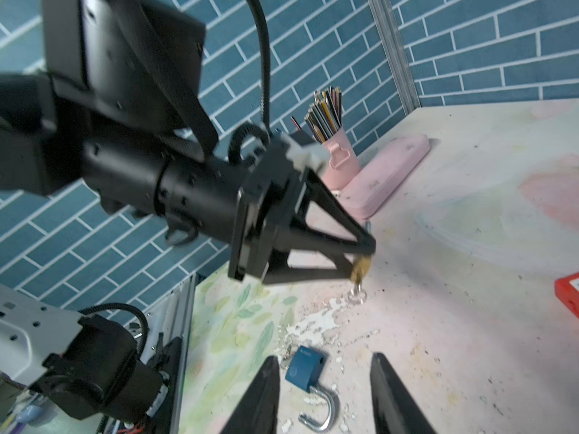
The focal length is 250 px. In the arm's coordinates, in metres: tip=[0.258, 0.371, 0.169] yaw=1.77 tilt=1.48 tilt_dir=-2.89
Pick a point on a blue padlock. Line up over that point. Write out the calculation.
Blue padlock: at (306, 369)
Spot straight below the gripper: below the image
Error right in the image ≈ -0.094 m
Error up in the image ≈ 0.094 m
Image right, in the arm's axes = (cos(yaw), sin(yaw)) = (cos(1.77), sin(1.77)) = (-0.198, 0.980)
Image up, in the arm's axes = (-sin(yaw), cos(yaw)) = (-0.980, -0.198)
Move = error right × image right + error up × image up = -0.094 × (-0.198, 0.980) + 0.094 × (-0.980, -0.198) = (-0.074, -0.111) m
Goal = tip + move = (0.258, 0.371) + (-0.074, -0.111) = (0.184, 0.260) m
Distance to move = √((-0.074)² + (-0.111)²) = 0.133 m
Lined up already (within 0.02 m)? 0.133 ≥ 0.02, so no
